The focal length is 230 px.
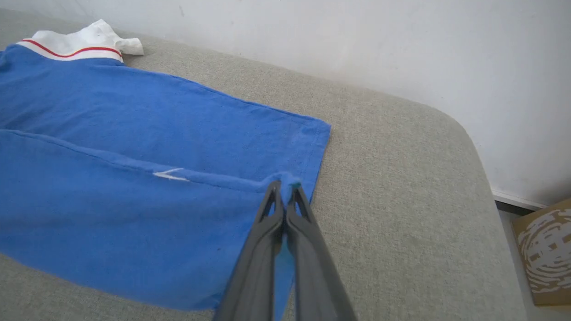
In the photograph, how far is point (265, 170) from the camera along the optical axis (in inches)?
9.30

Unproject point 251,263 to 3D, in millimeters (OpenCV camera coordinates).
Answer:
(-9, 29, 63)

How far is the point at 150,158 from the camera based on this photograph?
221 mm

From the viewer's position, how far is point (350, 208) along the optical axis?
0.230m

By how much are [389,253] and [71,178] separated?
11.32 inches

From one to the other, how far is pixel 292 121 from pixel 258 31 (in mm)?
263

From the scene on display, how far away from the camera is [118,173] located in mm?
190

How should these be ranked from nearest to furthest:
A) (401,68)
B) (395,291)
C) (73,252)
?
(73,252)
(395,291)
(401,68)

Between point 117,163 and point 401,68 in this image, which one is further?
point 401,68

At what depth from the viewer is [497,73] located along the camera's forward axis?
15.33 inches

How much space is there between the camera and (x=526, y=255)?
0.594m

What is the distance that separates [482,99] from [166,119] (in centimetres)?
56.1

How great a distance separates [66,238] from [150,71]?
22.0cm

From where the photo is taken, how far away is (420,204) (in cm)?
24.8

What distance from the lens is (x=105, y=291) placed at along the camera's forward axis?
16.2 centimetres

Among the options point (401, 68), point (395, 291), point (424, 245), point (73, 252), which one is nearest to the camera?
point (73, 252)

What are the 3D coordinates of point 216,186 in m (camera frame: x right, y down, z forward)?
(-0.060, 0.022, 0.197)

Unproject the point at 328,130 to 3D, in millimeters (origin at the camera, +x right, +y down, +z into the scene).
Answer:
(53, -38, 282)

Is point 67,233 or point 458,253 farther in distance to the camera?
point 458,253

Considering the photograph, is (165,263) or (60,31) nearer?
(165,263)

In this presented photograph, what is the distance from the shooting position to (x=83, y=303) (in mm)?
161

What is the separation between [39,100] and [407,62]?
1.817ft

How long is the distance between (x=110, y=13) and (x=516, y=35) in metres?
0.786
